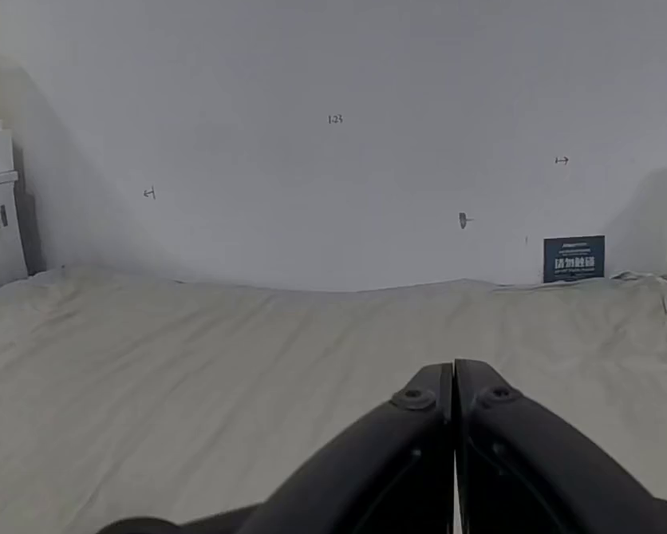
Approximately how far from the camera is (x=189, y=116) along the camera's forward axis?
1300 millimetres

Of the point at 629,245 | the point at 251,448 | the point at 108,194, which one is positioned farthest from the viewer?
the point at 108,194

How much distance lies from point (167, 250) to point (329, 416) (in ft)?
3.137

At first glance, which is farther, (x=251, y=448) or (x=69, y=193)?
(x=69, y=193)

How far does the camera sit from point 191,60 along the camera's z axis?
4.095ft

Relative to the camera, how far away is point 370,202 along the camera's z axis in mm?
1224

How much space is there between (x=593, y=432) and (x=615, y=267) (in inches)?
28.99

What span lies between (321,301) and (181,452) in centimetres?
61.2

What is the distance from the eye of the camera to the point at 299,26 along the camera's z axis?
3.715ft

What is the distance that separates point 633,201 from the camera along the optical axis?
3.373ft

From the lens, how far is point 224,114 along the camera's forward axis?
126.6cm

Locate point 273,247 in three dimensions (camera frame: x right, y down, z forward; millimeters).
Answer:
(-177, -52, 1341)

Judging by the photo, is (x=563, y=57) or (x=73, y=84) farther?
(x=73, y=84)

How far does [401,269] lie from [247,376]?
1.899 feet

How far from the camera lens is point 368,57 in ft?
3.635

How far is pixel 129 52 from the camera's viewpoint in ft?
4.268

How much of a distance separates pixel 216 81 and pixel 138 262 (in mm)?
662

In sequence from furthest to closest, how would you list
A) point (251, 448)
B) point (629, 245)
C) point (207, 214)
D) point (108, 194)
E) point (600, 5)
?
point (108, 194) → point (207, 214) → point (629, 245) → point (600, 5) → point (251, 448)

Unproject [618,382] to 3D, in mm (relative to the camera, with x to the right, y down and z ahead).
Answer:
(440, 210, 623)

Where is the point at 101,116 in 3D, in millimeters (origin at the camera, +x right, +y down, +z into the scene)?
(-817, -451, 1397)

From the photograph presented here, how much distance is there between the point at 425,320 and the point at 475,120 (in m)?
0.531

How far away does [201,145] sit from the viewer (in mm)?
1315
